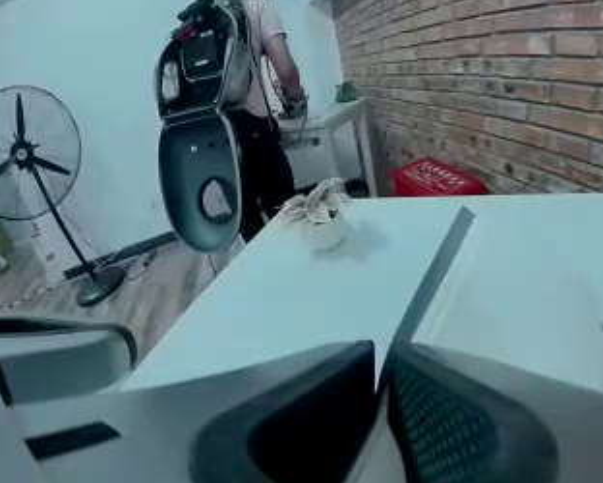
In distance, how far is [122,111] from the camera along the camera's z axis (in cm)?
188.0

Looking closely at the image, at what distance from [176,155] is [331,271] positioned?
33.45 inches

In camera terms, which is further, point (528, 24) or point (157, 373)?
point (528, 24)

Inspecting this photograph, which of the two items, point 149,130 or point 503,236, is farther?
point 149,130

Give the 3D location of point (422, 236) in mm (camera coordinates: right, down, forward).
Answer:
(147, -4, 338)

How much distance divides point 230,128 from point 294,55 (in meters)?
1.301

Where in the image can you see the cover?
[437,265]

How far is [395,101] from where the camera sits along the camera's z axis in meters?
1.234

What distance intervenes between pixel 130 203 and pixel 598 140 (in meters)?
2.636

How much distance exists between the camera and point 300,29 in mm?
1709

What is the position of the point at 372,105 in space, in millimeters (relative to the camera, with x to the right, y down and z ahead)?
(377, -781, 1520)

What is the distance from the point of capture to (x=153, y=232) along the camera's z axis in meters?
2.328

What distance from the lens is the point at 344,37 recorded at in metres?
1.566

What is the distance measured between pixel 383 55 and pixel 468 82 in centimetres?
62.8

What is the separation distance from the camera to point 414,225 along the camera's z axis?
0.364 m

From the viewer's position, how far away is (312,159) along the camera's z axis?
1391 millimetres

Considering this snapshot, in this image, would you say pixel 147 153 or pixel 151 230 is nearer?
pixel 147 153

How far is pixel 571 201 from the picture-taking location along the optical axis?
0.939 ft
